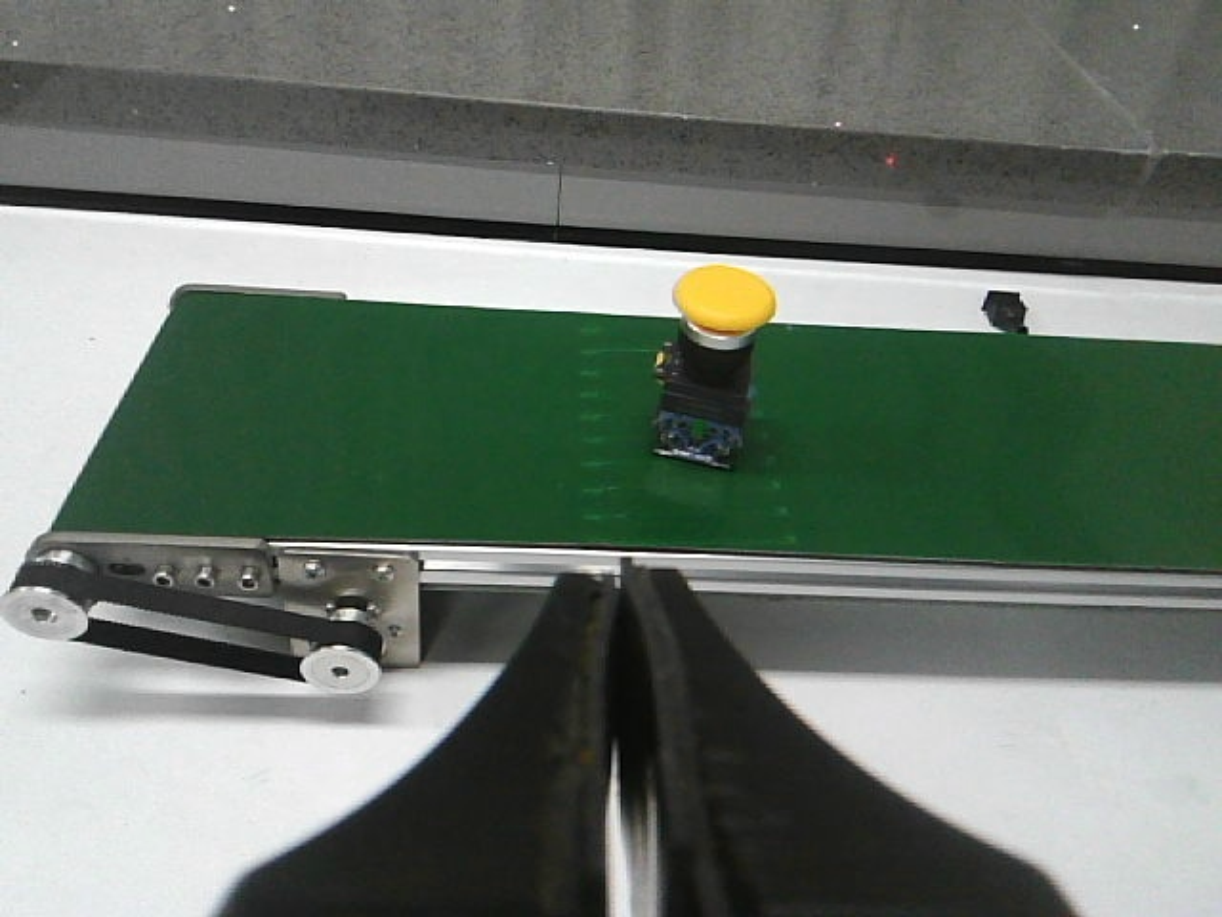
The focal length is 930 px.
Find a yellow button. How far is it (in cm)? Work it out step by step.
Position in the image: (722, 300)
Endpoints: (674, 298), (774, 298)
Size in the image = 774 - 674 = 100 px
Physical size: about 3.6 cm
Depth = focal length * physical size / size in the image = 930 * 3.6 / 100 = 33.5 cm
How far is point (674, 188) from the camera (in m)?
0.615
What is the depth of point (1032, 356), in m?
0.458
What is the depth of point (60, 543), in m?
0.322
